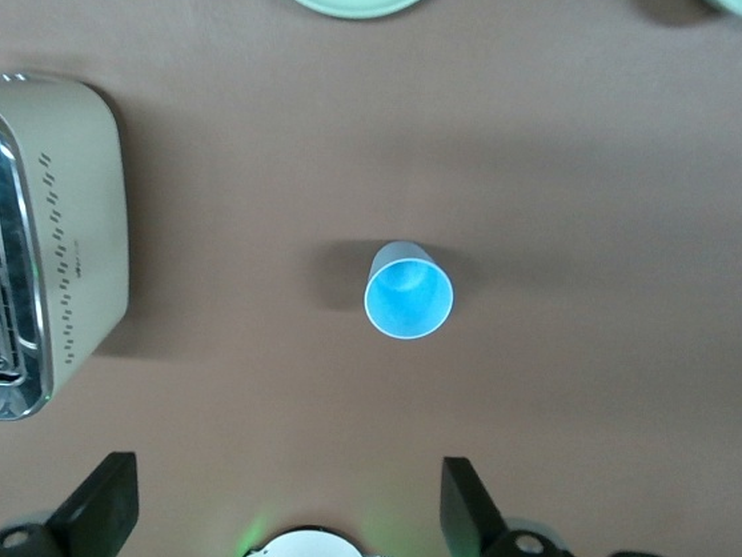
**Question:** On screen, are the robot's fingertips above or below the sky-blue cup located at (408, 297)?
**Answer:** Below

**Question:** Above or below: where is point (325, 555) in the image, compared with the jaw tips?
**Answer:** Below

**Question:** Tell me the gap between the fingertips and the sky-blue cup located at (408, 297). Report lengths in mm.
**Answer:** Around 364 millimeters

